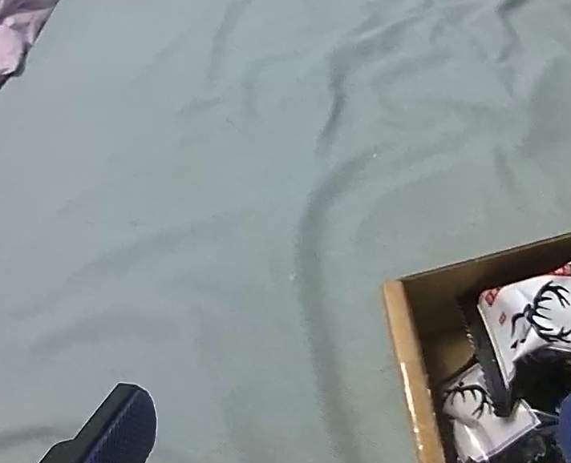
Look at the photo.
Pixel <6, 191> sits 47.6 cm from the camera.
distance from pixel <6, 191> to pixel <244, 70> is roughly 28.9 cm
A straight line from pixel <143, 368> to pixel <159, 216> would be 11.4 cm long.
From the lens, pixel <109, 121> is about 45.8 cm away.
